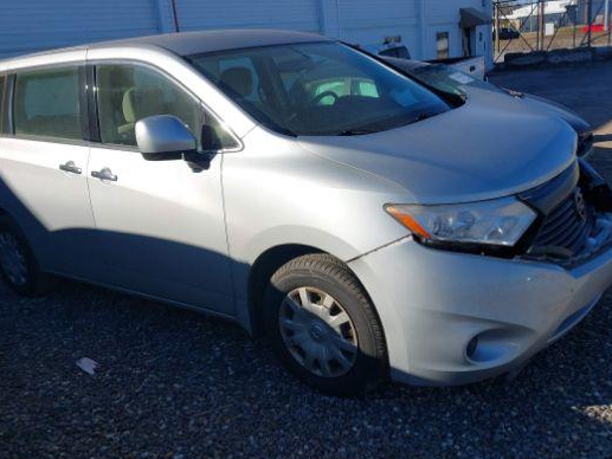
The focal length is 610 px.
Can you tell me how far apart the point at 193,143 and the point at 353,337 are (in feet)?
4.11

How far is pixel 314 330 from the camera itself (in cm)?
299

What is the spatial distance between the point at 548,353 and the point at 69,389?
2.69 metres

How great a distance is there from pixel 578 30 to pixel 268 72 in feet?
166

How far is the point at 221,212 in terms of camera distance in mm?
3093

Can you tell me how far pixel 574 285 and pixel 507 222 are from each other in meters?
0.42

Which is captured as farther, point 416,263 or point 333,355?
point 333,355

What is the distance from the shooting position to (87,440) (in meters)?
2.98

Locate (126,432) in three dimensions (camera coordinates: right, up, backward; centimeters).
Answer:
(-90, -101, -301)

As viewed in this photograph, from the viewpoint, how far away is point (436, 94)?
3957 mm

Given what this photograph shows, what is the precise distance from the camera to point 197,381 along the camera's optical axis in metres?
3.40

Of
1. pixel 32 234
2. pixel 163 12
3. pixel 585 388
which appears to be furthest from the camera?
pixel 163 12

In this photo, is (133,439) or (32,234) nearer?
(133,439)

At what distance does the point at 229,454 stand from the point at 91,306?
2.30 meters

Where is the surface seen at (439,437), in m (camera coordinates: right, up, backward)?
(0.61, -0.94, -2.75)

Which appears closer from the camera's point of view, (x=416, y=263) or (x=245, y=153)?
(x=416, y=263)

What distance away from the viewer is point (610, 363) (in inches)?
123

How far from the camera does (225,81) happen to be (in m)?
3.30

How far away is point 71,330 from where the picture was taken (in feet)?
14.0

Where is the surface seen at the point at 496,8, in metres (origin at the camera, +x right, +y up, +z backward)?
(8.96, 10.38, -29.04)

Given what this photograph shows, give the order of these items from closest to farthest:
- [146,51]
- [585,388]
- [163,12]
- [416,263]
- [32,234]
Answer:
[416,263] < [585,388] < [146,51] < [32,234] < [163,12]

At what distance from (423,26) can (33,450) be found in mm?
22528

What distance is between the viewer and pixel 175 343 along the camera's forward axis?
3855 mm
